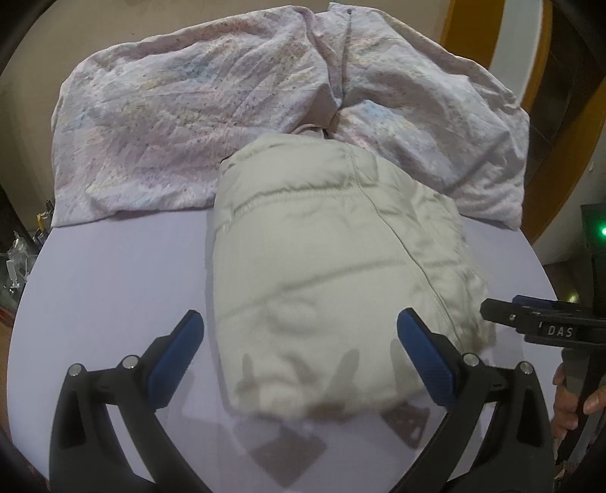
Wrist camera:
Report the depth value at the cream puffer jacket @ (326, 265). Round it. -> Roughly 0.17 m from the viewpoint.
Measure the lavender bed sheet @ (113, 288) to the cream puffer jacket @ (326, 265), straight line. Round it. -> Approximately 0.28 m.
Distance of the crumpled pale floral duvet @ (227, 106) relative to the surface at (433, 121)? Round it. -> ~0.34 m
